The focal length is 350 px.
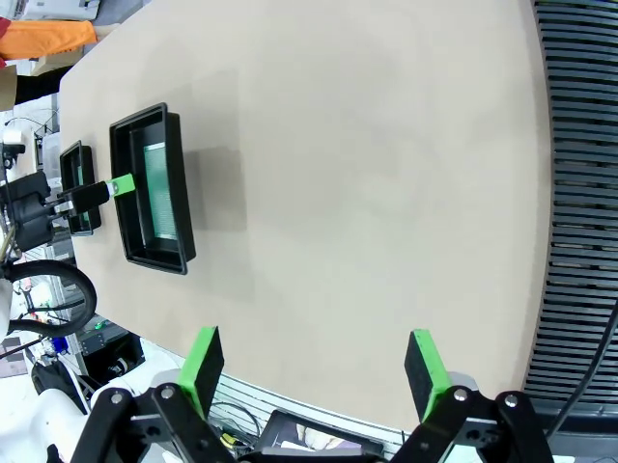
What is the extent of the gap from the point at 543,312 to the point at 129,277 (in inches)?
25.12

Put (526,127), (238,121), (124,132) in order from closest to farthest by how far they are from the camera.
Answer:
1. (526,127)
2. (238,121)
3. (124,132)

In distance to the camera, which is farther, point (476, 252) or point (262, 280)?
point (262, 280)

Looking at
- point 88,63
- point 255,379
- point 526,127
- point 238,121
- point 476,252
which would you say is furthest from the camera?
point 88,63

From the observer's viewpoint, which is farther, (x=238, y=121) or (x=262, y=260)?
(x=262, y=260)

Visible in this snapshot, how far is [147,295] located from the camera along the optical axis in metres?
0.57

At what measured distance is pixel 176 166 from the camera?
1.152ft

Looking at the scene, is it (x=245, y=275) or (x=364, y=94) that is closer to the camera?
(x=364, y=94)

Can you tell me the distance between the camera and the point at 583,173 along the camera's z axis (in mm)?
197

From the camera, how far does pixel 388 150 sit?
0.30 m

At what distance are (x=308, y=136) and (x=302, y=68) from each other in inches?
2.84

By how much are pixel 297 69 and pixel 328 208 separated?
0.482ft

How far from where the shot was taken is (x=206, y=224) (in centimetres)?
44.0

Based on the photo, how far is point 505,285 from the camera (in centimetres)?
26.7

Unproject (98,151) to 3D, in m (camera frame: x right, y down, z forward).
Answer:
(-0.405, -0.171, 0.565)

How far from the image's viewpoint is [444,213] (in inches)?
11.17

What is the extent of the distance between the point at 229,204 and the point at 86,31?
1.93 meters

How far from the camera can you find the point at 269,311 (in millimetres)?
416

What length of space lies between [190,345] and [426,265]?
40.7cm

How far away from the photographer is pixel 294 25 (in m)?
0.31

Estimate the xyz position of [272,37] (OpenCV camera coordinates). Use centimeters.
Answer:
(-3.9, -22.0, 32.7)

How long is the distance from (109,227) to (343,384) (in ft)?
1.68

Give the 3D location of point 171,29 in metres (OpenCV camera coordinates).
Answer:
(-0.196, -0.302, 0.402)
